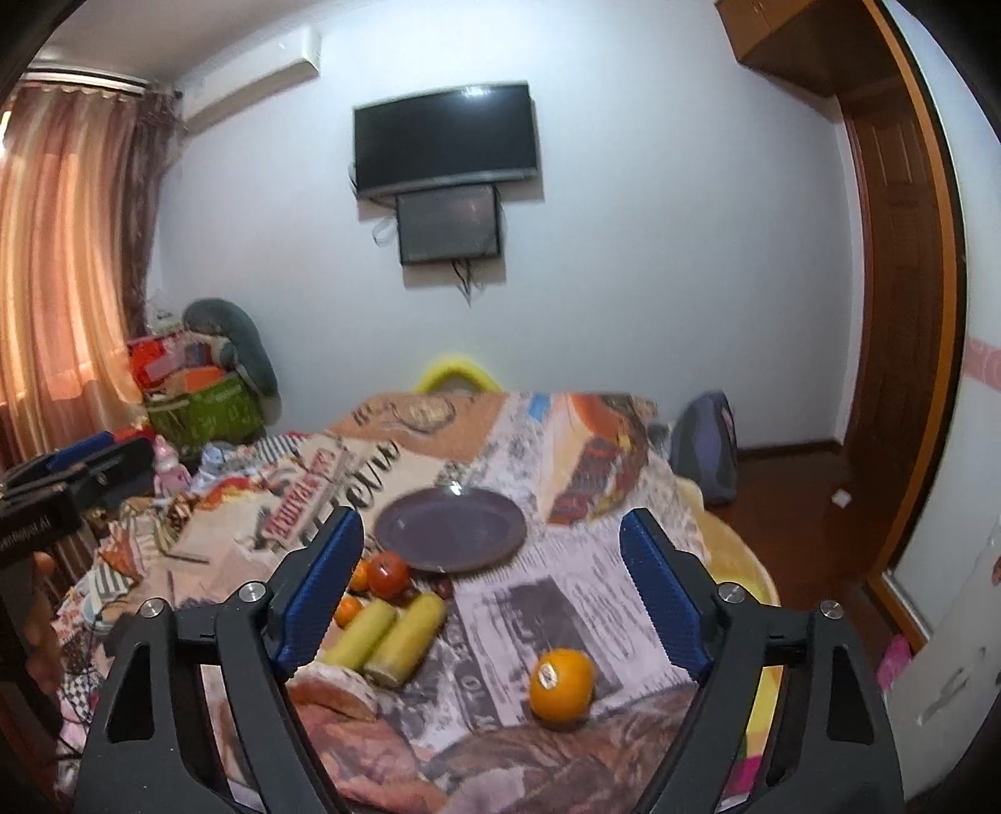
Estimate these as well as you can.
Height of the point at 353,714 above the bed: 19 mm
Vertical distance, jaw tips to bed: 234 mm
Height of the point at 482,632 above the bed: 0 mm
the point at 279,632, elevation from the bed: 252 mm
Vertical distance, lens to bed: 316 mm
